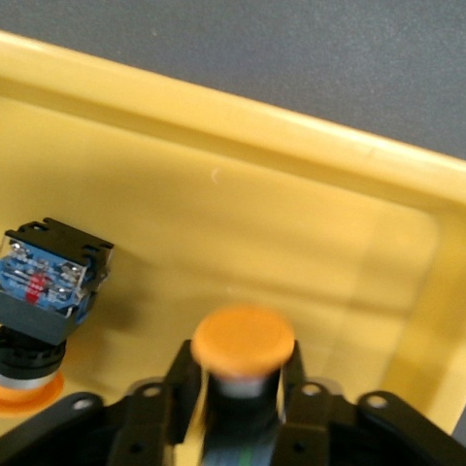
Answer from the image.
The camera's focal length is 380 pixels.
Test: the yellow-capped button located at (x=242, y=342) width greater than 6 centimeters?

no

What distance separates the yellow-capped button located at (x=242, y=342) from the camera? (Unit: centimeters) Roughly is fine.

13 centimeters

